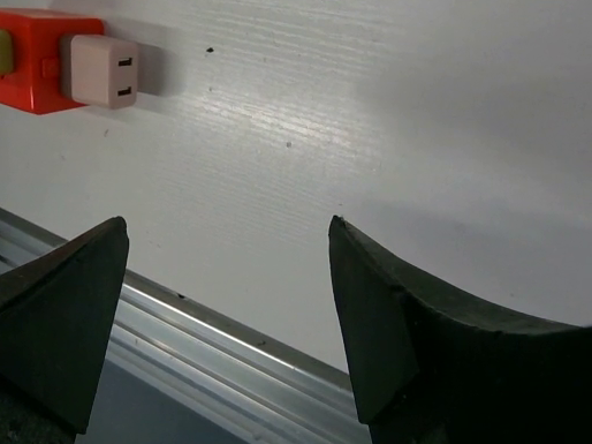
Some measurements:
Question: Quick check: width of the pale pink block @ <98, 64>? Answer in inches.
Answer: Maybe 1.8in.

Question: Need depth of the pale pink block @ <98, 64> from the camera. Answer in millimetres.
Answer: The pale pink block @ <98, 64> sits about 266mm away.

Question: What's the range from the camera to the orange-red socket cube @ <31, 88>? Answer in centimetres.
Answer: 27.3cm or so.

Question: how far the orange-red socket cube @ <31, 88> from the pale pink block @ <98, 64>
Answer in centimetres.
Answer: Somewhere around 4.6cm.

